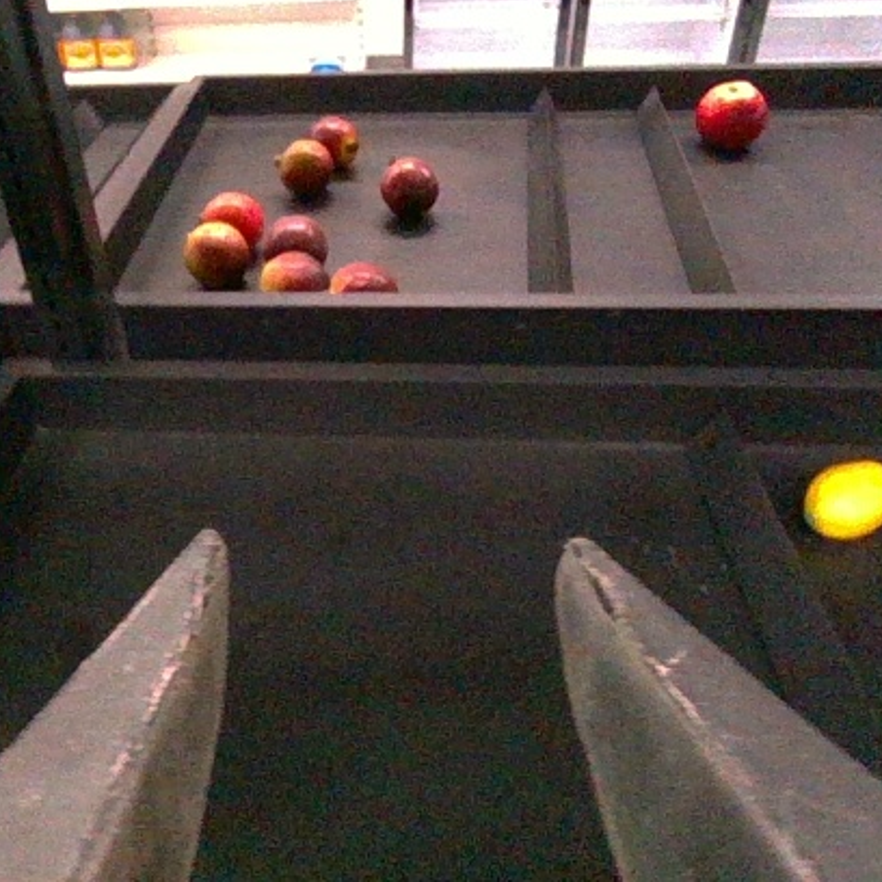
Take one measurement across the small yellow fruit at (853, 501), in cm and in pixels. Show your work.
Physical span ~ 6.4 cm
Edge pixels: (853, 461), (853, 539)
Span in the image = 539 - 461 = 78 px
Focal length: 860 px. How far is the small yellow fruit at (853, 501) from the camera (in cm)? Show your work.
Distance from the camera = focal length * physical span / span in the image = 860 * 6.4 / 78 = 70.6 cm
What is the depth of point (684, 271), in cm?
101.7
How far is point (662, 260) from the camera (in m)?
1.04
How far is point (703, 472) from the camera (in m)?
0.77
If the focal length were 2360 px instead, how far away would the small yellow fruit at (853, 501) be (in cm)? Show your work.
Distance from the camera = focal length * physical span / span in the image = 2360 * 6.4 / 78 = 193.6 cm
